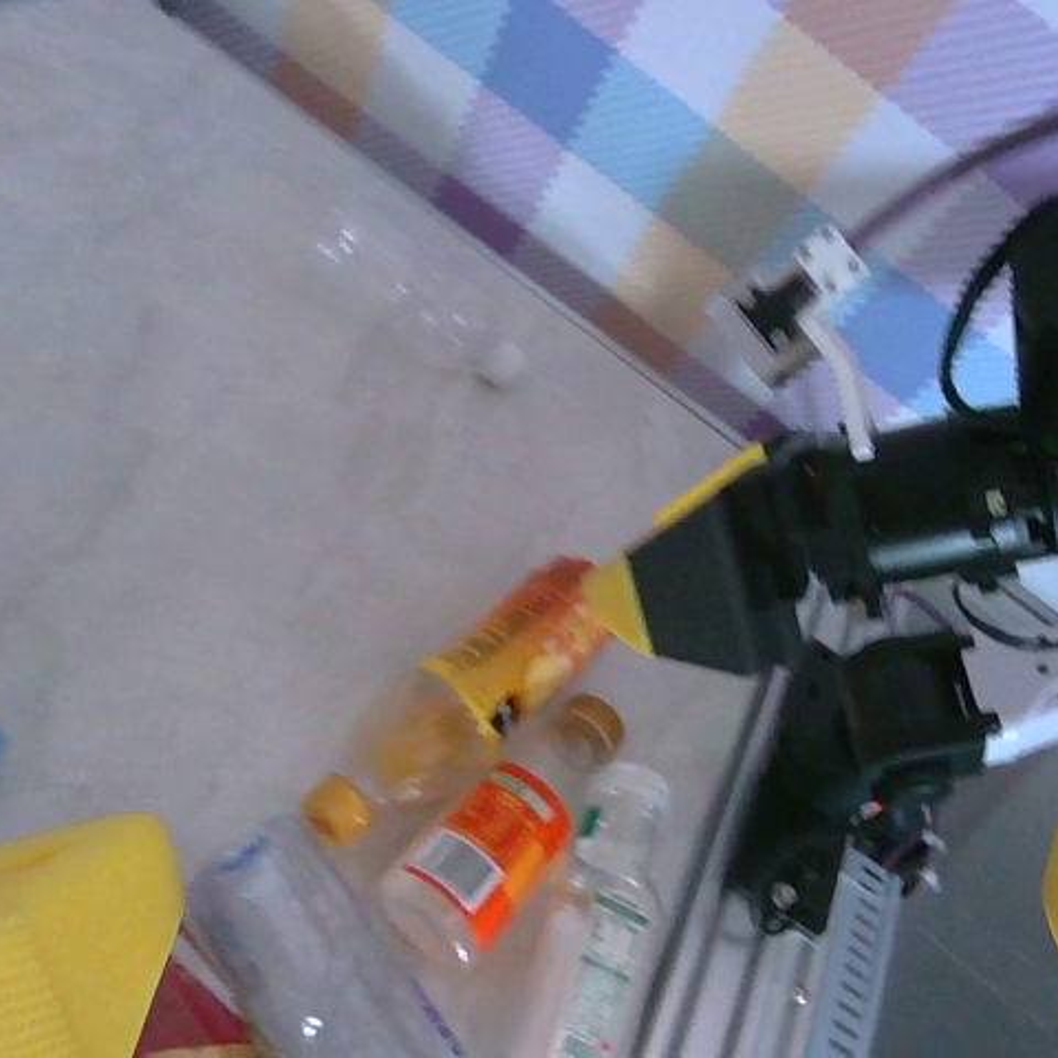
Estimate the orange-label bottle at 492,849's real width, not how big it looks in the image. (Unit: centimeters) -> about 5.0 centimeters
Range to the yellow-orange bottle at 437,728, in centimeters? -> about 42.9 centimeters
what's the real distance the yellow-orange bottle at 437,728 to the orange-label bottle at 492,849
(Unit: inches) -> about 2.7 inches
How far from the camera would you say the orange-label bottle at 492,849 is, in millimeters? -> about 393 millimeters
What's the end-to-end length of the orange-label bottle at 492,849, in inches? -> about 2.8 inches
